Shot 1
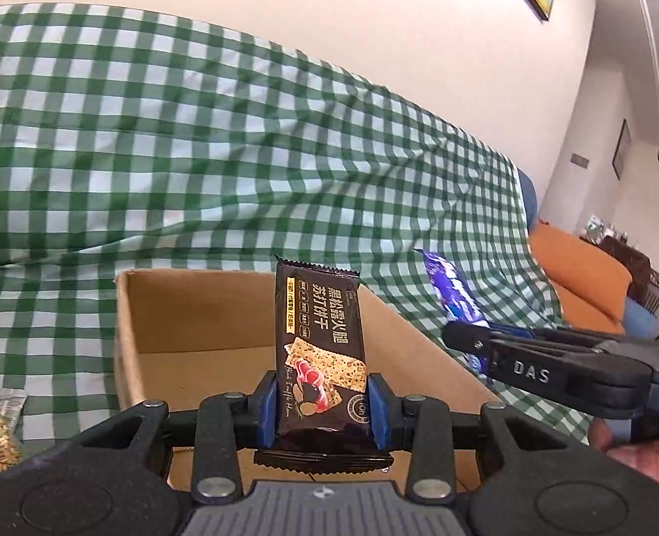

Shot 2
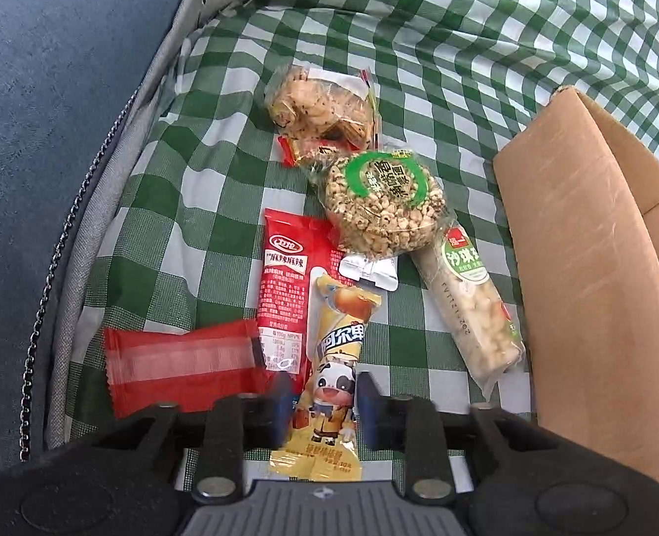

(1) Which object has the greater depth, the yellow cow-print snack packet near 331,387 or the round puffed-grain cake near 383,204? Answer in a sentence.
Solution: Between the yellow cow-print snack packet near 331,387 and the round puffed-grain cake near 383,204, the greater distance from the camera belongs to the round puffed-grain cake.
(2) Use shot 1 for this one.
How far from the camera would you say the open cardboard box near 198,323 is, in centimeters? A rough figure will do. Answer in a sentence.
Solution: The open cardboard box near 198,323 has a depth from the camera of 38 centimeters.
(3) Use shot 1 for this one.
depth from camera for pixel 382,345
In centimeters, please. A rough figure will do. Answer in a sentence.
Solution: By my estimate, pixel 382,345 is 42 centimeters from the camera.
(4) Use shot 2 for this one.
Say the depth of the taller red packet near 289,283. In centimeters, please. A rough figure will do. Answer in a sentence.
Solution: The taller red packet near 289,283 has a depth from the camera of 21 centimeters.
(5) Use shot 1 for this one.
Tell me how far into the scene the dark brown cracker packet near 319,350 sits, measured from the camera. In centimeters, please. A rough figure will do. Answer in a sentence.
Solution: The depth at the dark brown cracker packet near 319,350 is 14 centimeters.
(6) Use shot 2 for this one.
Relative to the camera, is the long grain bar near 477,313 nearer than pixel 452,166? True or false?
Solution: True.
